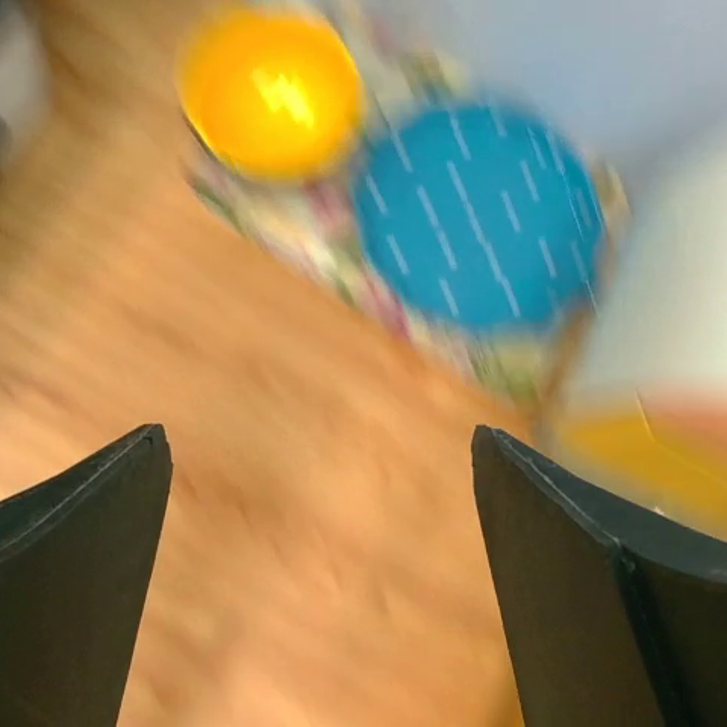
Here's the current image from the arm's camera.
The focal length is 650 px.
- For alignment with the yellow bowl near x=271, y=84, would you move the gripper left or right?
- left
- How much more must the gripper move forward for its fingers to be level with the yellow bowl?
- about 34.8 cm
